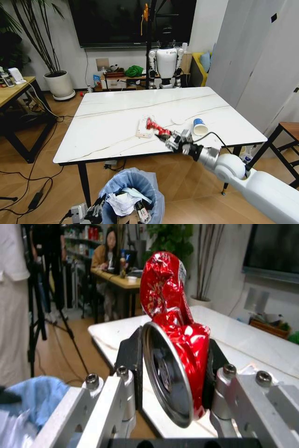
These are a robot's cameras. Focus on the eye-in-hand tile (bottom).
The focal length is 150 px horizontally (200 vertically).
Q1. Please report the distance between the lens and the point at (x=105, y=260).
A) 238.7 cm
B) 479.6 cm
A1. A

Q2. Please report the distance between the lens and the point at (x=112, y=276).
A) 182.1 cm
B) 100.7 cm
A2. A

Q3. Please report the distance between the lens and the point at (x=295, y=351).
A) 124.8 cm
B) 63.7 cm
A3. B

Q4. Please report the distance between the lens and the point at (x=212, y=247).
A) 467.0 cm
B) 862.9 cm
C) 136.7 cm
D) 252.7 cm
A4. D

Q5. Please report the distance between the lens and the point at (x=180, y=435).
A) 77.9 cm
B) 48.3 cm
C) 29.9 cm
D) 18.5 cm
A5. C

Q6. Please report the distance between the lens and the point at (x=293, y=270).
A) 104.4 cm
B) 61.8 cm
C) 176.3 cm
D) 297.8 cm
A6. C

